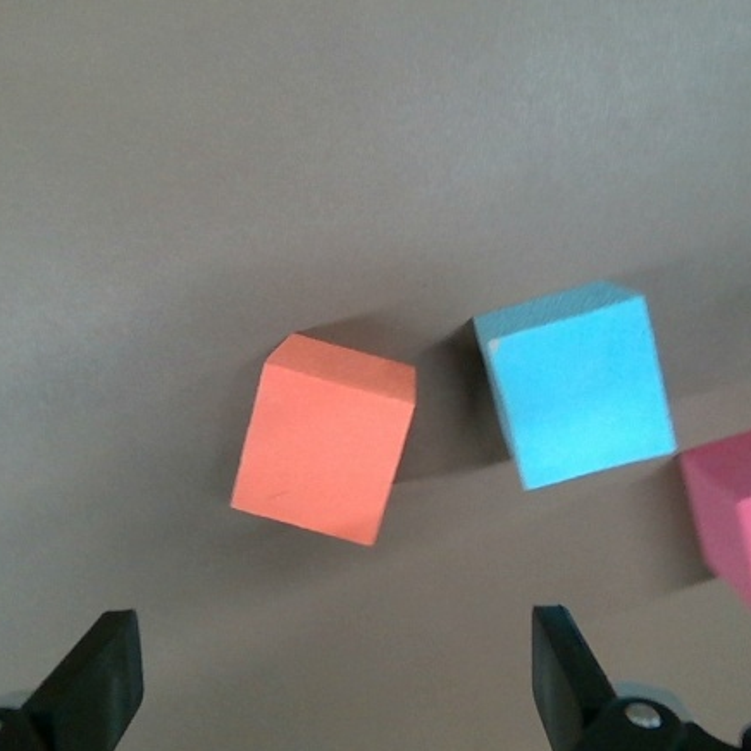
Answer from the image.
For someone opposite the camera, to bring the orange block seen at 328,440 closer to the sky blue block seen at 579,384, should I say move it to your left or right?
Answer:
left
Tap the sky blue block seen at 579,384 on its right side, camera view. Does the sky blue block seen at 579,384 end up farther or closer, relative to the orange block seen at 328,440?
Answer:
closer
